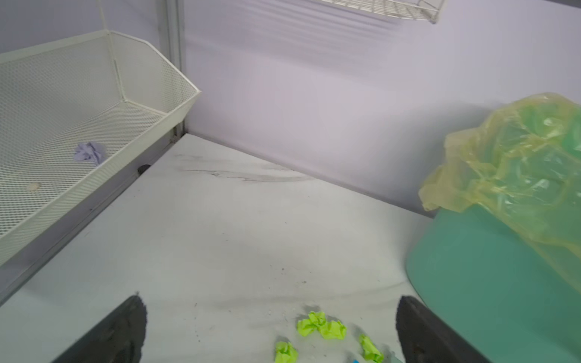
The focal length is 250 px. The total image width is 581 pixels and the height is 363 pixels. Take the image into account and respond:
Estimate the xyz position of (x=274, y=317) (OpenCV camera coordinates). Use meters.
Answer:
(-0.022, 0.166, 0.338)

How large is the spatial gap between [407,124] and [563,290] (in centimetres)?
30.4

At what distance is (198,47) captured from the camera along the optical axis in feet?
1.560

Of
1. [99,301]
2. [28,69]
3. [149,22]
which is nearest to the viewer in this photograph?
[28,69]

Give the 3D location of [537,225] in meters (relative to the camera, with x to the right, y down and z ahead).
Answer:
(0.218, 0.036, 0.241)

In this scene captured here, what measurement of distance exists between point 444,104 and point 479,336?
0.326m

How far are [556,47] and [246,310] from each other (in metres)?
0.543

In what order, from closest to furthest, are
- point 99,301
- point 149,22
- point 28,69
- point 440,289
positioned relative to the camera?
point 28,69
point 99,301
point 440,289
point 149,22

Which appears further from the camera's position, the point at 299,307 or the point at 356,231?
the point at 356,231

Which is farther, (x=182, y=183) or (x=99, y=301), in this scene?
(x=182, y=183)

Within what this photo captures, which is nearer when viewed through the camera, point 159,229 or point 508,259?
point 508,259

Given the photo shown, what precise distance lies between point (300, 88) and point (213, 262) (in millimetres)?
330

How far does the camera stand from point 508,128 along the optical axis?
0.269 m

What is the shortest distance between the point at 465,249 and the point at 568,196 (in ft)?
0.385

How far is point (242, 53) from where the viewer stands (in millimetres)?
467

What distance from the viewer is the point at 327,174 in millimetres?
580

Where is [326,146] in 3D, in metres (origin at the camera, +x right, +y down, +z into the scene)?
(0.076, -0.070, 0.544)

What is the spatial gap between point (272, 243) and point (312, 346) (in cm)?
14.4

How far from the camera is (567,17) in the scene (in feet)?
1.147

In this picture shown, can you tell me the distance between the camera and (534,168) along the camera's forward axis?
9.68 inches

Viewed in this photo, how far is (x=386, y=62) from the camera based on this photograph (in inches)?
16.86

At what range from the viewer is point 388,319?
1.223ft

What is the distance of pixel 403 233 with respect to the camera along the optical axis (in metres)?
0.494
